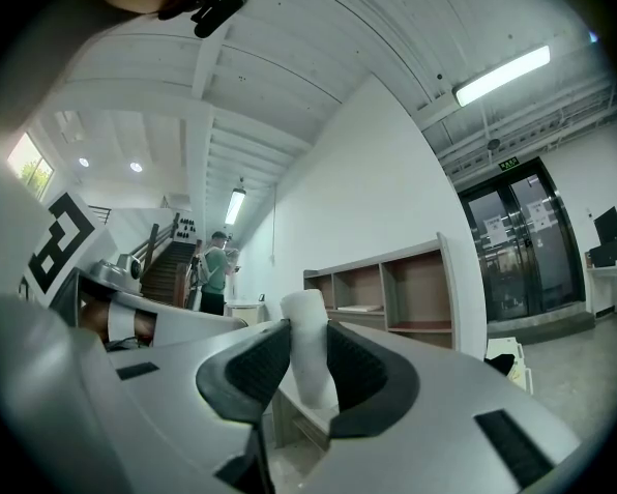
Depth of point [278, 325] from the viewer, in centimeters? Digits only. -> 10.3
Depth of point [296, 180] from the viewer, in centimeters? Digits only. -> 173.2
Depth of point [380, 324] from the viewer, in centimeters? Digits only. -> 68.7
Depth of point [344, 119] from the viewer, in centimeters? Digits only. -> 114.4
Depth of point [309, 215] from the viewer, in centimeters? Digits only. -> 140.2
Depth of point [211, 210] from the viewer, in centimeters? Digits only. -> 284.7
